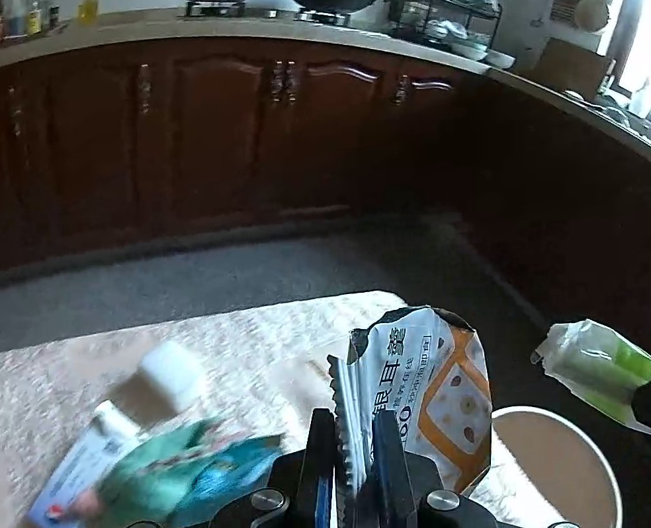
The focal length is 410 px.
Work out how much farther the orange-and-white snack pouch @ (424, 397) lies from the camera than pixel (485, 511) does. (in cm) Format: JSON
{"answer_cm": 7.5}

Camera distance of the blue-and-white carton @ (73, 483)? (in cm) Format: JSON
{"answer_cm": 23.9}

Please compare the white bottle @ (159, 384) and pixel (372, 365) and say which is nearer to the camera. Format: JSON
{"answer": "pixel (372, 365)"}

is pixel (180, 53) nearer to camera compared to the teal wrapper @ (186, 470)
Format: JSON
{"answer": false}

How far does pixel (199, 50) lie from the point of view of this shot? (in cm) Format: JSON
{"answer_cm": 102.3}

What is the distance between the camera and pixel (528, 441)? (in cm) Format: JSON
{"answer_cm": 50.9}

